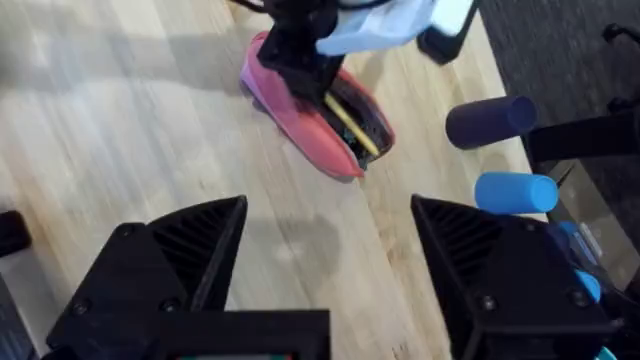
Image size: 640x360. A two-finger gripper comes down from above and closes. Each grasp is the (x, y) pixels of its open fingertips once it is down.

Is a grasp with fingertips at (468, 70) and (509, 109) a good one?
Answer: No

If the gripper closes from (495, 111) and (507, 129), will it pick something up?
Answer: No

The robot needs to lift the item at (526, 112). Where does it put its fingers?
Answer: [[495, 90], [507, 146]]

